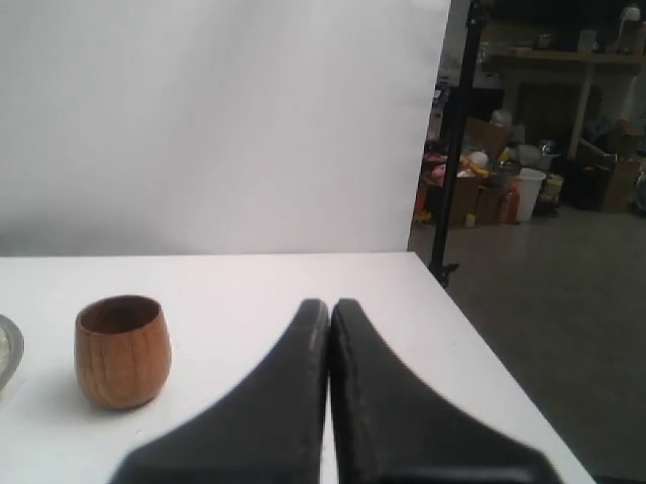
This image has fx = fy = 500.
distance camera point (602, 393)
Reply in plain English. Point (602, 393) sits about 1724 millimeters away.
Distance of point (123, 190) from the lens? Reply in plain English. 717 millimeters from the camera.
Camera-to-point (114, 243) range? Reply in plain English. The camera is 742 millimeters from point (114, 243).
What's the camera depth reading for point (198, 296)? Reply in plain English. Roughly 616 millimeters.
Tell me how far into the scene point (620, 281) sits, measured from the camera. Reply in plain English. I'd estimate 2608 millimeters.
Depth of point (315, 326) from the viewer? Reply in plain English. It's roughly 103 millimeters from the lens.
